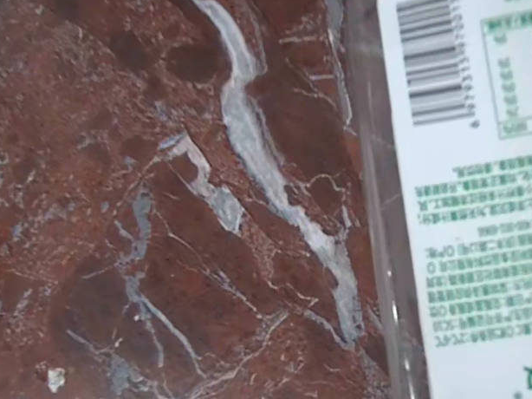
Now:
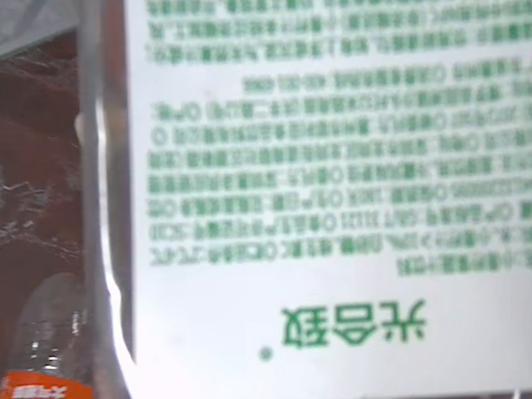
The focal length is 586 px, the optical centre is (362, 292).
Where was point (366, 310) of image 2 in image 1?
moved
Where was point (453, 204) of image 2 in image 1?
moved
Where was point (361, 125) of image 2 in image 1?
moved
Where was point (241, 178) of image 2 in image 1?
moved
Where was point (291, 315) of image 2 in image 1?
moved
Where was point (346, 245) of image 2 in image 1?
moved
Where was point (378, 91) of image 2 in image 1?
moved
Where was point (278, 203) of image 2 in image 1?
moved
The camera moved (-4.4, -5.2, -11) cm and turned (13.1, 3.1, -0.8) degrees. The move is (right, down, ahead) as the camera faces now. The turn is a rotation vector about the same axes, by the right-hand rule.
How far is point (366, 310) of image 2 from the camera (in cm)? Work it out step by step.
In image 1: it moved, so can't triangulate
Depth by eye ≈ 7.2 cm
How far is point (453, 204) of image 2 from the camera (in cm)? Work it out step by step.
In image 1: it moved, so can't triangulate
Depth by eye ≈ 7.3 cm
